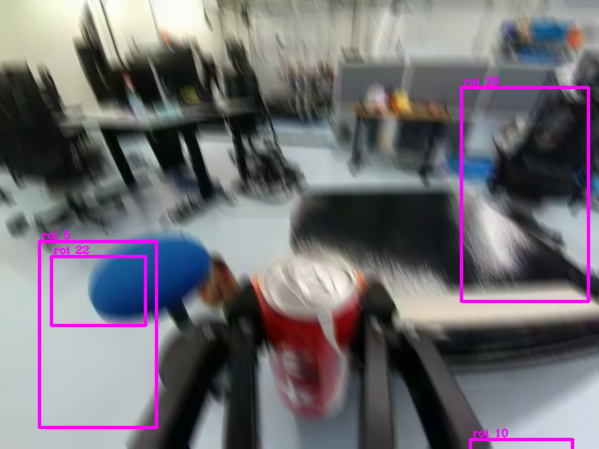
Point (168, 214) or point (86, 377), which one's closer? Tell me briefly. It looks like point (86, 377) is nearer.
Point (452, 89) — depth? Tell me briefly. It's about 2.50 metres away.
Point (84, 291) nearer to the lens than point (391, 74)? Yes
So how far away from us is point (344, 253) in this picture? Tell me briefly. Estimated at 0.38 metres.
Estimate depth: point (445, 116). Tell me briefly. The camera is 2.28 metres from point (445, 116).
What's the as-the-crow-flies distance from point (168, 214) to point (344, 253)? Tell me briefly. I'd say 2.15 metres.
